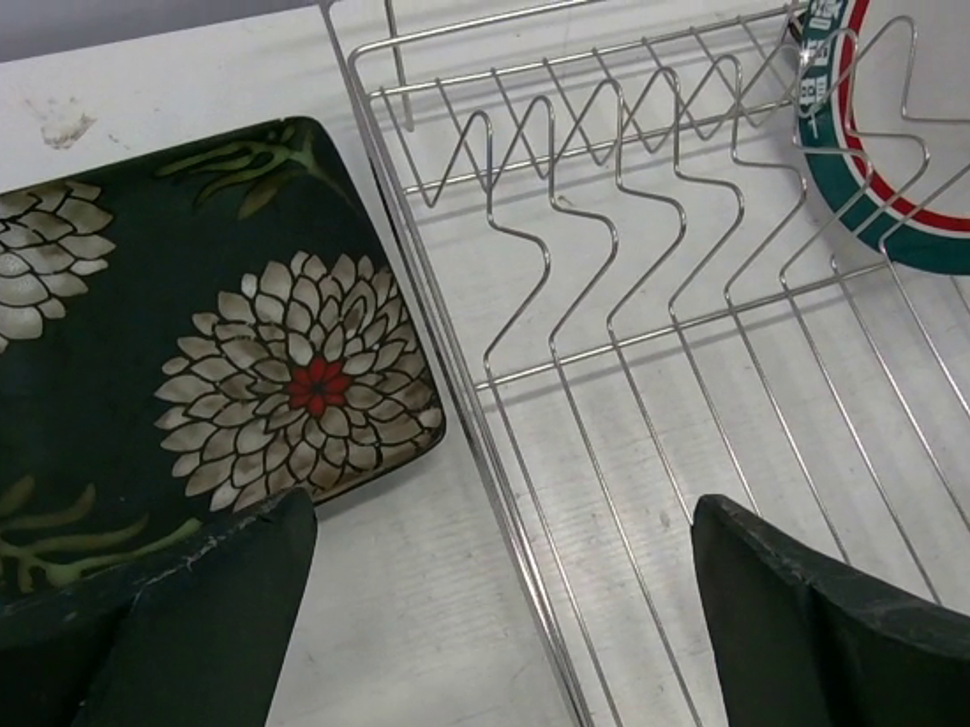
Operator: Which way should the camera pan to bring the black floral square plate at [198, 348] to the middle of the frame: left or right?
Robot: Left.
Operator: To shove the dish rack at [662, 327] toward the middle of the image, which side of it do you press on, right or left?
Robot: Right.
